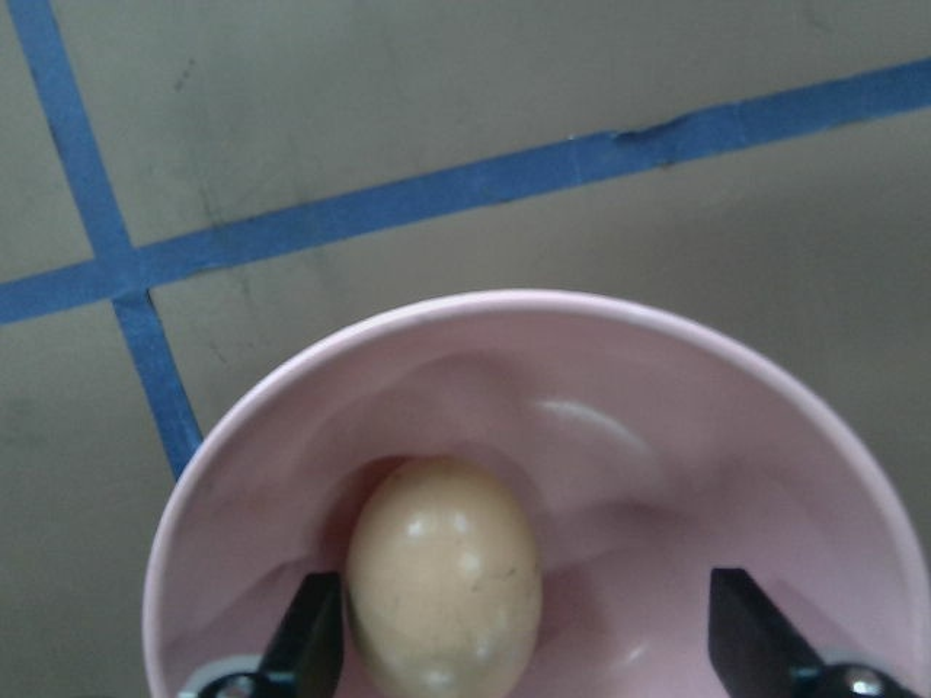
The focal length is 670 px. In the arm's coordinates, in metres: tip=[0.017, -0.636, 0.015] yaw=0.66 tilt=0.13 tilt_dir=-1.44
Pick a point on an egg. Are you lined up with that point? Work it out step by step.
Egg: at (444, 585)
Going straight down, the gripper lands at: (521, 592)
Offset right in the picture ≈ -0.016 m
Offset up in the picture ≈ 0.015 m
Picture right, in the arm's axes = (cos(yaw), sin(yaw)) = (cos(0.66), sin(0.66)) = (0.790, 0.613)
Picture up, in the arm's axes = (-sin(yaw), cos(yaw)) = (-0.613, 0.790)
Move = offset right × picture right + offset up × picture up = -0.016 × (0.790, 0.613) + 0.015 × (-0.613, 0.790) = (-0.022, 0.002) m
Target = tip + move = (0.017, -0.636) + (-0.022, 0.002) = (-0.005, -0.634) m
Distance to move = √((-0.022)² + 0.002²) = 0.022 m
Lined up (within 0.02 m)? 0.022 ≥ 0.02, so no
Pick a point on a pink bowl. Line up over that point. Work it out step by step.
Pink bowl: at (664, 457)
Going straight down, the gripper lands at: (521, 592)
Offset right in the picture ≈ 0.031 m
Offset up in the picture ≈ 0.035 m
Picture right, in the arm's axes = (cos(yaw), sin(yaw)) = (cos(0.66), sin(0.66)) = (0.790, 0.613)
Picture up, in the arm's axes = (-sin(yaw), cos(yaw)) = (-0.613, 0.790)
Move = offset right × picture right + offset up × picture up = 0.031 × (0.790, 0.613) + 0.035 × (-0.613, 0.790) = (0.003, 0.047) m
Target = tip + move = (0.017, -0.636) + (0.003, 0.047) = (0.020, -0.589) m
Distance to move = √(0.003² + 0.047²) = 0.047 m
Lined up before moving (within 0.02 m)? 0.047 ≥ 0.02, so no
